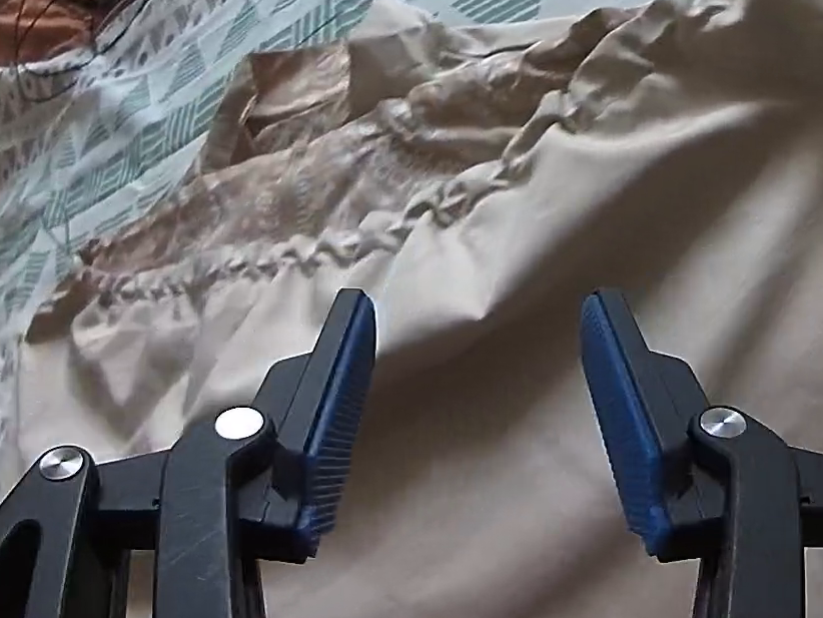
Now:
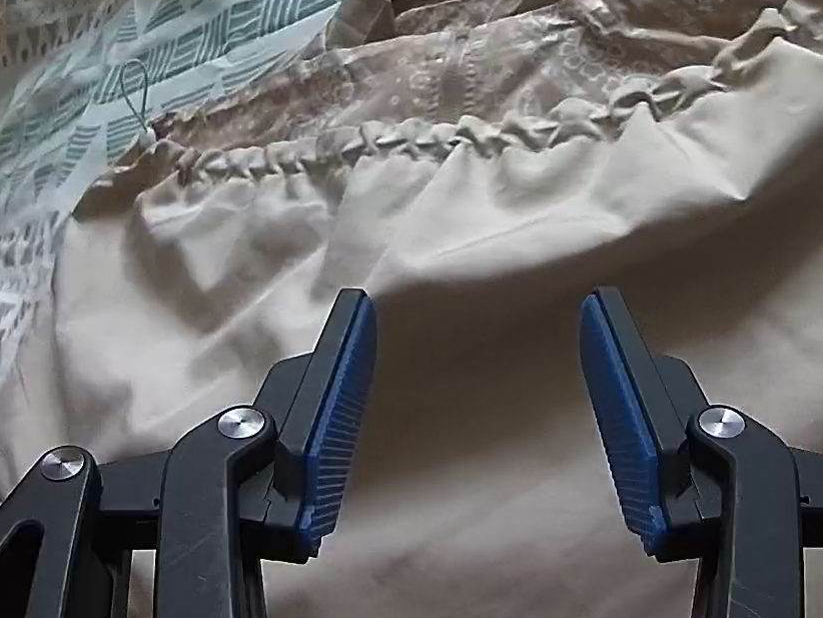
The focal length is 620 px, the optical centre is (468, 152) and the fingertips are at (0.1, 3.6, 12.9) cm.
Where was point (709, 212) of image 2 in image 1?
[470, 326]
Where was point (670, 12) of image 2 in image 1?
[466, 108]
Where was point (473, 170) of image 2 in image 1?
[294, 291]
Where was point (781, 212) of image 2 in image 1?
[542, 320]
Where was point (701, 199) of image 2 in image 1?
[463, 313]
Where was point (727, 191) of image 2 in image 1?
[487, 303]
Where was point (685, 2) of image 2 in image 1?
[479, 95]
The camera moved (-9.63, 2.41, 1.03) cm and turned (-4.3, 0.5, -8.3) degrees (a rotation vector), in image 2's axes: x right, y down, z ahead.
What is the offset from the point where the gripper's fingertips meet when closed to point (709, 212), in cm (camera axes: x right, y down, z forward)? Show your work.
Match in image 1: (470, 326)
Lens distortion: small
With the camera's turn undone = (470, 326) rotated by (4.3, -0.5, 8.3) degrees = (443, 275)
Disparity in x = 443 − 709 = -266 px
Pixels from centre = 443 − 468 = -25 px
Depth = (focal length × move right − pixels from centre × move ahead) ÷ disparity = (620 × (-9.63) − (-25) × 1.03) ÷ (-266) = (-5970.6 − (-25.75)) ÷ (-266) = -5944.85 ÷ (-266) = 22.3 cm
Right of the camera ≈ 9.2 cm
Down from the camera ≈ 2.3 cm
From the fingertips = (right, down, depth) − fingertips = (9.2, 2.3, 22.3) − (0.1, 3.6, 12.9) = (9.1, -1.3, 9.4) cm
Between the fingers? no
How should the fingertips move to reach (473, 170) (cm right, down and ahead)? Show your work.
Match in image 1: (294, 291)
Lens distortion: small
With the camera's turn undone = (294, 291) rotated by (4.3, -0.5, 8.3) degrees = (276, 217)
Disparity in x = 276 − 473 = -197 px
Pixels from centre = 276 − 468 = -192 px
Depth = (focal length × move right − pixels from centre × move ahead) ÷ disparity = (620 × (-9.63) − (-192) × 1.03) ÷ (-197) = (-5970.6 − (-197.76)) ÷ (-197) = -5772.84 ÷ (-197) = 29.3 cm
Right of the camera = (x − centre x) × depth ÷ focal length = (473 − 468) × 29.3 ÷ 620 = 0.2 cm
Down from the camera = (y − centre y) × depth ÷ focal length = (170 − 152) × 29.3 ÷ 620 = 0.9 cm
From the fingertips = (right, down, depth) − fingertips = (0.2, 0.9, 29.3) − (0.1, 3.6, 12.9) = (0.1, -2.7, 16.4) cm
Between the fingers? no
